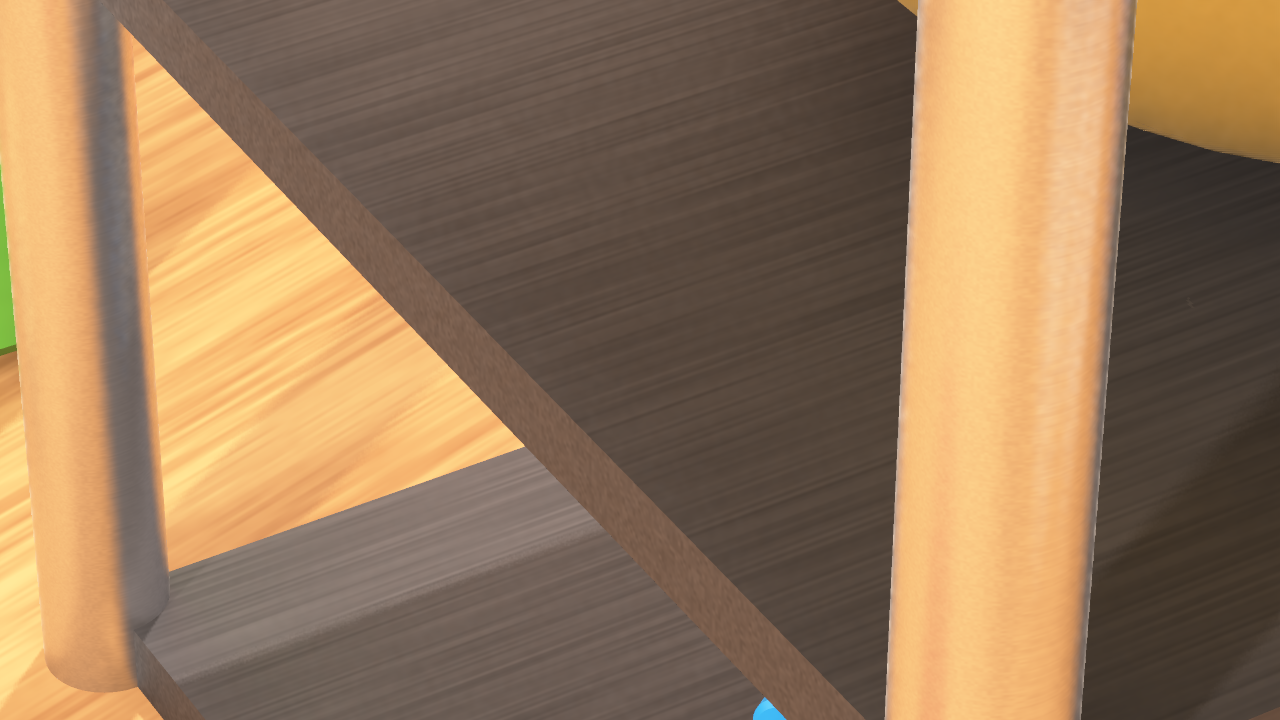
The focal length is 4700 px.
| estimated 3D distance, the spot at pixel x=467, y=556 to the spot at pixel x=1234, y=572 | 23.4cm |
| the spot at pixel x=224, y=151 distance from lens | 88.0cm |
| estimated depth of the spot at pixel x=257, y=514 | 79.0cm |
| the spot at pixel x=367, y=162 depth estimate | 61.8cm |
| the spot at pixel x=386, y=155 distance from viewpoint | 62.0cm |
